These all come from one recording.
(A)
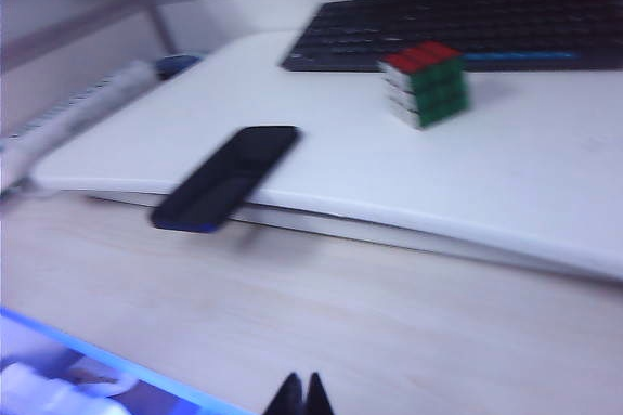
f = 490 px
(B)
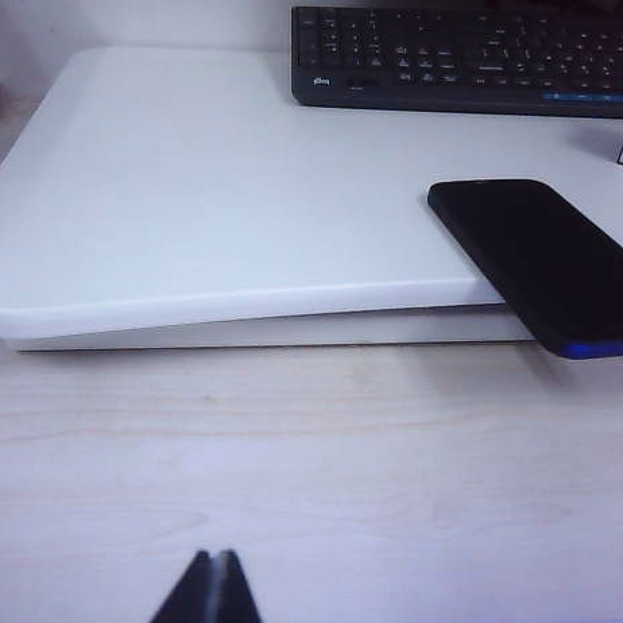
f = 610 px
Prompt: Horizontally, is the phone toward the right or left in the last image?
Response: right

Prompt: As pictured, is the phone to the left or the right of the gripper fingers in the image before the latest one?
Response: left

